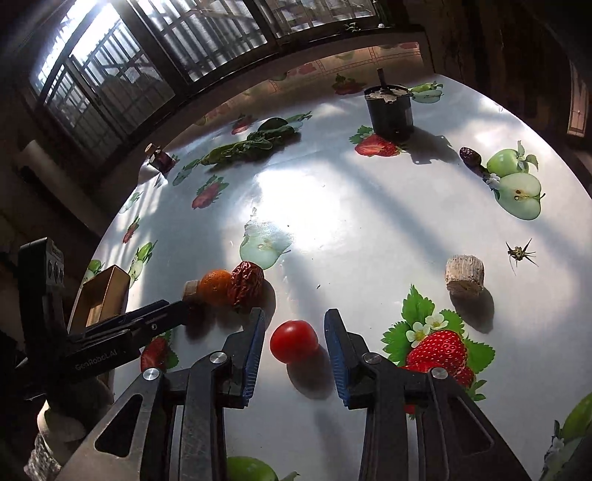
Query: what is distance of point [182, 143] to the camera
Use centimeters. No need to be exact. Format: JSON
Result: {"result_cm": 58}
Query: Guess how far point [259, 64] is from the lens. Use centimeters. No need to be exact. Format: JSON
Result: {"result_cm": 83}
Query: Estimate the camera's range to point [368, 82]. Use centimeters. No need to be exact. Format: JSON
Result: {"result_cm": 37}
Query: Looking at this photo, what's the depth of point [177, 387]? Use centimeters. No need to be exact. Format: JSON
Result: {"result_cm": 6}
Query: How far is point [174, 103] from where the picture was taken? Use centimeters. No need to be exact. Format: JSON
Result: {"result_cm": 108}
